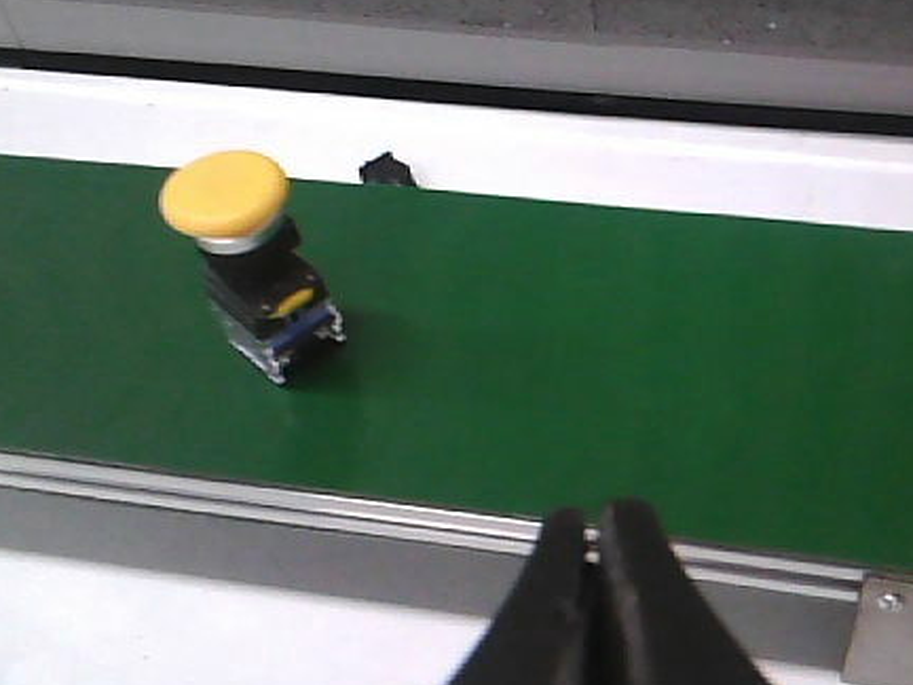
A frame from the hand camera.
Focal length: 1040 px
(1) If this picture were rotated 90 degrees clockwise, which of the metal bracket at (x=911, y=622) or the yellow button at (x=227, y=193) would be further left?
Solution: The metal bracket
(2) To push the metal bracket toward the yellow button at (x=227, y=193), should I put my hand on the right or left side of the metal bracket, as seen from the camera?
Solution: Right
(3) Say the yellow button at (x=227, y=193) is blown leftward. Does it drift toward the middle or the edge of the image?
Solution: The edge
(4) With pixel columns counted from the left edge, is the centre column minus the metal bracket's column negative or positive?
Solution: Negative
